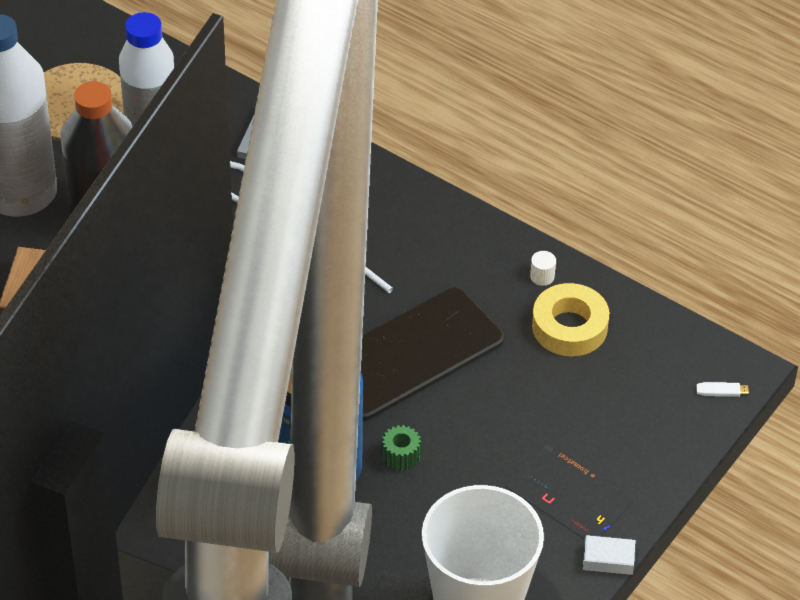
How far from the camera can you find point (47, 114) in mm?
2170

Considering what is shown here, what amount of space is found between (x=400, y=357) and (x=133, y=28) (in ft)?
1.18

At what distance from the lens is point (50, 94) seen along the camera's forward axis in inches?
90.96

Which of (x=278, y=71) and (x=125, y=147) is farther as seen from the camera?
(x=125, y=147)

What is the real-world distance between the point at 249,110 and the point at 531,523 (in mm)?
563

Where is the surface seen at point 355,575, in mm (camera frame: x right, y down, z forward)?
(-30, 188, 1791)

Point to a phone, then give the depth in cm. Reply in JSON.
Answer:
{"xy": [423, 348], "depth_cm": 212.5}

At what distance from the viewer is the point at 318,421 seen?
5.628 feet

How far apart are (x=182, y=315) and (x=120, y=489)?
132 millimetres

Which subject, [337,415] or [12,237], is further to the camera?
[12,237]

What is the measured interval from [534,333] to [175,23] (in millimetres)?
1518

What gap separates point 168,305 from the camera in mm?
1842

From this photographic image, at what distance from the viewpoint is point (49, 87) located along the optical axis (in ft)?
7.60

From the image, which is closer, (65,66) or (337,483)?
(337,483)

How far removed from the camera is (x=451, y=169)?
3.38m

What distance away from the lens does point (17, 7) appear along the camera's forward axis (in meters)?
2.39

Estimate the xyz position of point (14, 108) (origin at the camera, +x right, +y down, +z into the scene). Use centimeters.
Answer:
(-31.2, -15.5, 212.5)

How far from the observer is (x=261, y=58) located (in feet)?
11.51

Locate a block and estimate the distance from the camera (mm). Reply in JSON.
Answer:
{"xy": [609, 555], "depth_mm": 1990}
